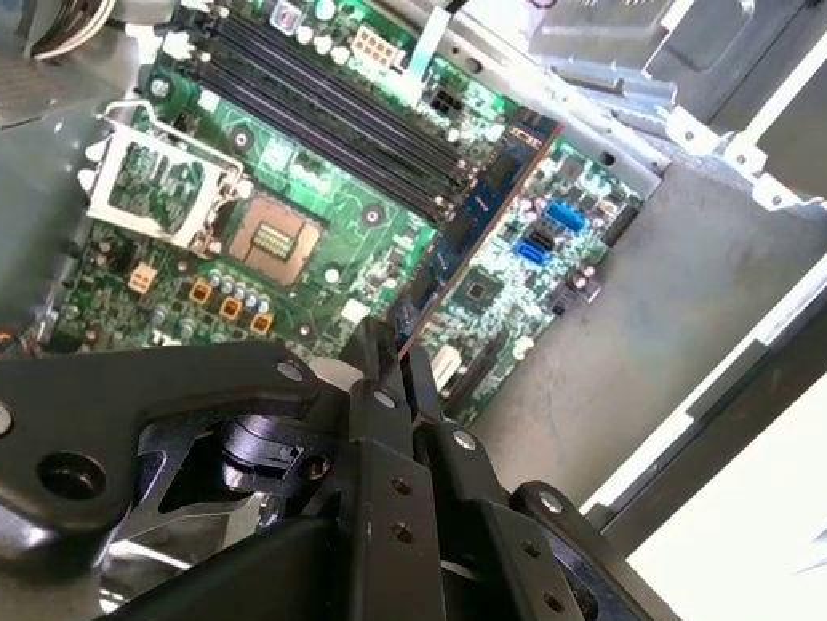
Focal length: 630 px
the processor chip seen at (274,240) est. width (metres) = 0.039
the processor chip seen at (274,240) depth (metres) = 0.336
